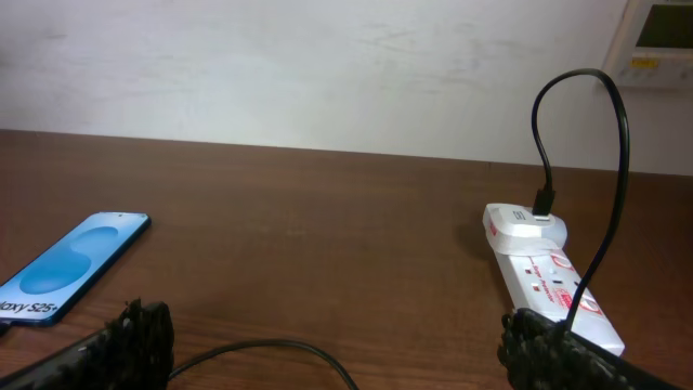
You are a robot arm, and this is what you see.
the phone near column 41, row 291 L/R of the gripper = left
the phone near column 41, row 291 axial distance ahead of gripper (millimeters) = 171
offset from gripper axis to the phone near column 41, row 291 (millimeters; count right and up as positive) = -269, -136
